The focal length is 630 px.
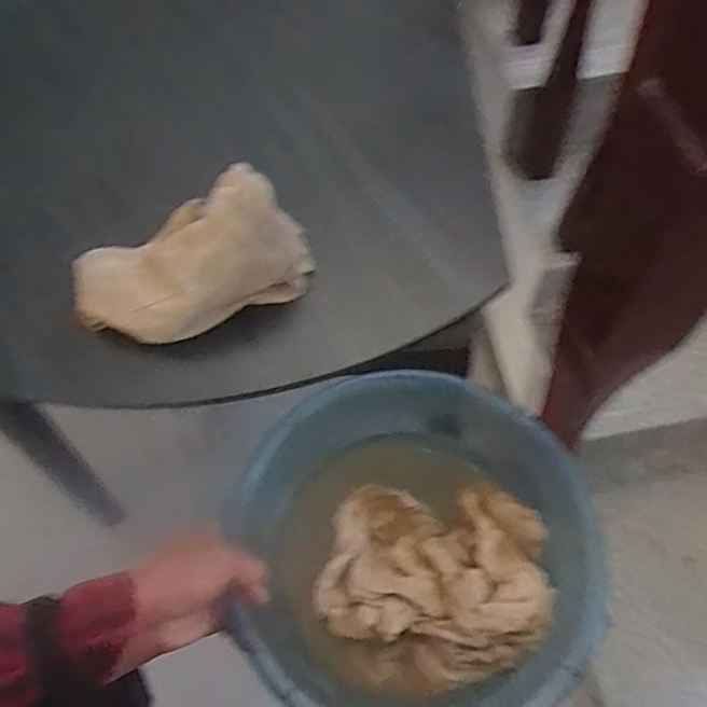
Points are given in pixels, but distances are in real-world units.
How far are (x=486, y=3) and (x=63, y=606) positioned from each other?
1.21 meters

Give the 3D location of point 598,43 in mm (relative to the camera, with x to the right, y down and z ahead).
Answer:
(410, -518, 1046)

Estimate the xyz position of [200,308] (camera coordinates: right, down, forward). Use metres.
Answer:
(-0.161, -0.047, 0.660)

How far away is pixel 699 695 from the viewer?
3.598 ft

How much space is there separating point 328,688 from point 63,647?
0.721 ft

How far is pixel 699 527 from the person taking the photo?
1.29 meters

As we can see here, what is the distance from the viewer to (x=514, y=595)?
0.48 m

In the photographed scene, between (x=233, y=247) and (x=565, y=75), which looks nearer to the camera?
(x=233, y=247)

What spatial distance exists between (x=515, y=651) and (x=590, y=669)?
2.691 feet

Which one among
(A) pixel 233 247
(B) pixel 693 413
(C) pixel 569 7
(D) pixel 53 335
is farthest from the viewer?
(B) pixel 693 413

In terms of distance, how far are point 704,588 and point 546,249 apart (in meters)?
0.73

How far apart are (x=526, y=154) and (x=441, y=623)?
0.94 metres

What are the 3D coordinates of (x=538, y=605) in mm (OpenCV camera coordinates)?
(141, 191, 476)

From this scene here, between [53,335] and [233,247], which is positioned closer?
[233,247]

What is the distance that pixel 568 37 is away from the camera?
1.05 meters

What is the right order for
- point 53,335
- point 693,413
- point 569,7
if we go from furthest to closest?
point 693,413 → point 569,7 → point 53,335

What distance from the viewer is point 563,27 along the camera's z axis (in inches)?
40.96

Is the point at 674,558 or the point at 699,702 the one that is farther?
the point at 674,558

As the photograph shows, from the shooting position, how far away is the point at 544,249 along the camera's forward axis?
3.843 ft

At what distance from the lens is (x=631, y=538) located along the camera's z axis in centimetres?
121.9

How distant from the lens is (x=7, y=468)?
3.028ft

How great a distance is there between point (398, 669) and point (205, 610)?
6.77 inches

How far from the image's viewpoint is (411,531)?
1.799 feet
